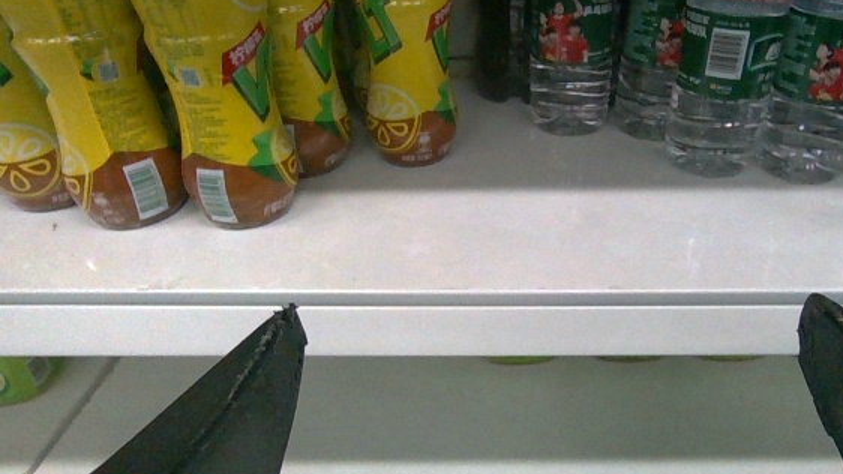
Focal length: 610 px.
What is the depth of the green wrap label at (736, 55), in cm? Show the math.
True size ≈ 5.8 cm
Edge pixels: (683, 50), (775, 60)
Apparent size = √((775 - 683)² + (60 - 50)²) = 93 px
Distance = focal length · true size / apparent size = 610 · 5.8 / 93 = 38.0 cm
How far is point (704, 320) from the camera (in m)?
0.323
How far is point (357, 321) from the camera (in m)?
0.320
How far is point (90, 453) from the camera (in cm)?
51.5
